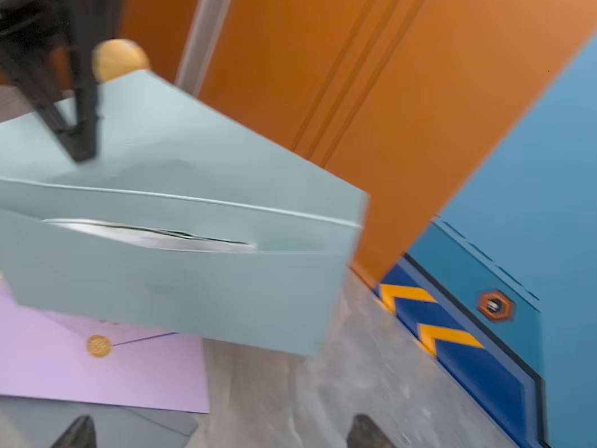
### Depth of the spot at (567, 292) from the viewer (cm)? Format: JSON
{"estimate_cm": 57.3}

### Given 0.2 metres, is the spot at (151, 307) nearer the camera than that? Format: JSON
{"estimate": false}

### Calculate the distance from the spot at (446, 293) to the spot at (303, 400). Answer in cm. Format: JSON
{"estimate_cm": 31.9}

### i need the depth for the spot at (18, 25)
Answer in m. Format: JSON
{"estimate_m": 0.155}

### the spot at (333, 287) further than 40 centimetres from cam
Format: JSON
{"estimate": false}

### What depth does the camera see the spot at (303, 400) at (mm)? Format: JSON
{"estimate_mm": 452}

